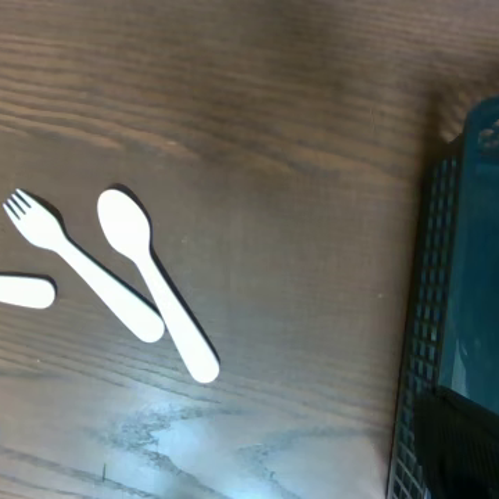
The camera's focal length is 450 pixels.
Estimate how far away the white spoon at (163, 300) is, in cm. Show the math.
Real size ≈ 16.4 cm
Edges: (108, 190), (204, 383)
Apparent size = √((204 − 108)² + (383 − 190)²) = 216 px
Distance from the camera = focal length × real size ÷ apparent size = 450 × 16.4 ÷ 216 = 34.2 cm
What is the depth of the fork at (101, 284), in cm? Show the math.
Real size ≈ 16.2 cm
Edges: (9, 197), (159, 339)
Apparent size = √((159 − 9)² + (339 − 197)²) = 207 px
Distance from the camera = focal length × real size ÷ apparent size = 450 × 16.2 ÷ 207 = 35.2 cm
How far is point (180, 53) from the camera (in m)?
0.354
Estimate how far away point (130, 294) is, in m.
0.342
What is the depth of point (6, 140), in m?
0.358
